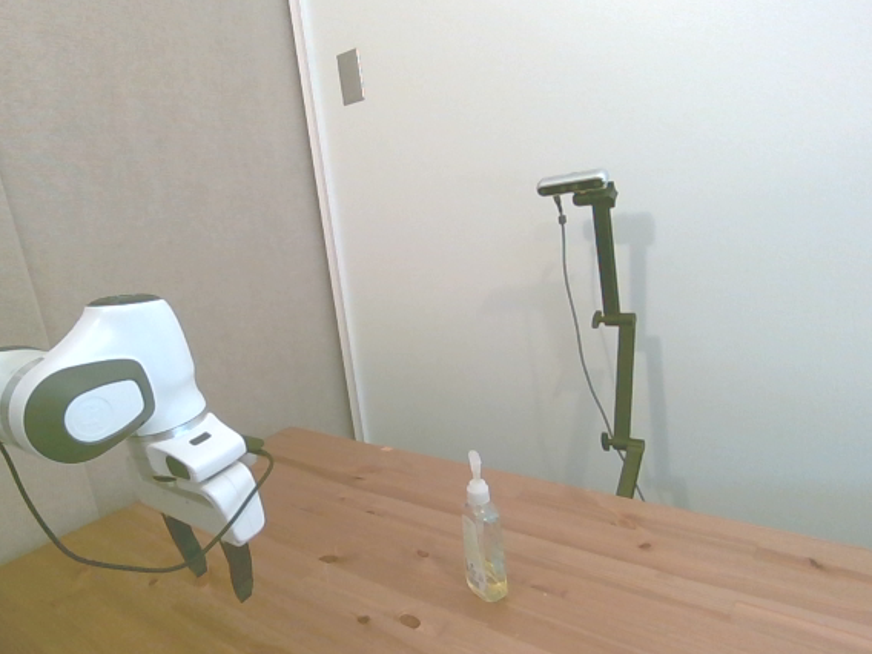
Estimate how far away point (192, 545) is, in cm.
71.5
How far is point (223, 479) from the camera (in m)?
0.59
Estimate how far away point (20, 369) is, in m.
0.54
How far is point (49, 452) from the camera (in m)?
0.51
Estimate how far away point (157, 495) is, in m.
0.68
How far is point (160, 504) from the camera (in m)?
0.68
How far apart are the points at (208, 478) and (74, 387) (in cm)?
14.8
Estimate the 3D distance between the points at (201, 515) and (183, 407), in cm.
11.7
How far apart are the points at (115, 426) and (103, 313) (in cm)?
10.5
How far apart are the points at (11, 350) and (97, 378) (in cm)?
14.9
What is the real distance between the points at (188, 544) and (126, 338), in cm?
28.3
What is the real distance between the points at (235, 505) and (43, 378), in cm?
20.7
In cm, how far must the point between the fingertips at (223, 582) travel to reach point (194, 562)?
4.5
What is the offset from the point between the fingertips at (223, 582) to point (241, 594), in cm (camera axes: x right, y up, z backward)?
3.1, 0.1, 3.9
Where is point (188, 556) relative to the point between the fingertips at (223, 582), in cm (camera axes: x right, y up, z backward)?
-4.4, 2.8, -0.8
